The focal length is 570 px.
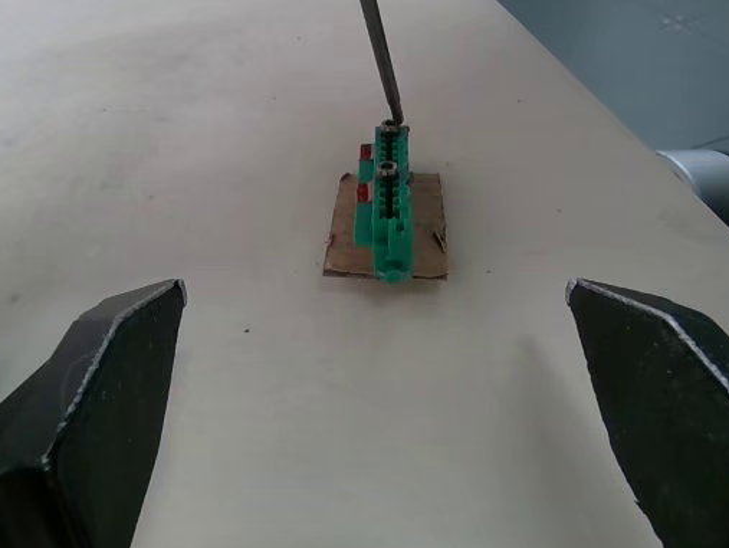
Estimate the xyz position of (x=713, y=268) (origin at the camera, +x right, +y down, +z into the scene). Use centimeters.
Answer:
(7.7, -0.1, 12.9)

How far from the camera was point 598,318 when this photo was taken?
93mm

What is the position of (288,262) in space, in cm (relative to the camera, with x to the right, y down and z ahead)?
(-1.9, -0.3, 13.9)

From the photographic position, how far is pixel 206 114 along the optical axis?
18.4cm

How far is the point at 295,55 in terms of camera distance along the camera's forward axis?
20.4cm

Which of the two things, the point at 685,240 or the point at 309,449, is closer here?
the point at 309,449

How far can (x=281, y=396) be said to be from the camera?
11.5cm

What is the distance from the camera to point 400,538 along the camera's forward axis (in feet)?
0.32

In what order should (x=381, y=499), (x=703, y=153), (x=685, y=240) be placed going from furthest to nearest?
1. (x=703, y=153)
2. (x=685, y=240)
3. (x=381, y=499)

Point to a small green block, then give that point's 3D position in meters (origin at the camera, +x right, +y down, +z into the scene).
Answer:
[388,202], at (0.005, -0.016, 0.129)

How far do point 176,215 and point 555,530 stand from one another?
4.62 inches

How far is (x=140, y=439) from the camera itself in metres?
0.08

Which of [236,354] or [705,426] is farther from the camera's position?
[236,354]

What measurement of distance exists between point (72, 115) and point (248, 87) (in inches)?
2.47

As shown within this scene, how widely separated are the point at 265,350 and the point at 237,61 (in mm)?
129

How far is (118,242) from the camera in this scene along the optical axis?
0.486 ft

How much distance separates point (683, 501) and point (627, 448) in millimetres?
12

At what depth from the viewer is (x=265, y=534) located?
98 millimetres
